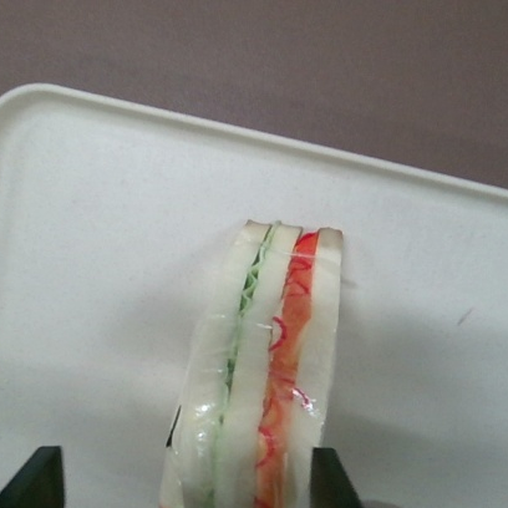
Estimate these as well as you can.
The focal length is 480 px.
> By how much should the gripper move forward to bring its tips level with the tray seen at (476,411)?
63 mm
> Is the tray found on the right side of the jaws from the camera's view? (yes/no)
yes
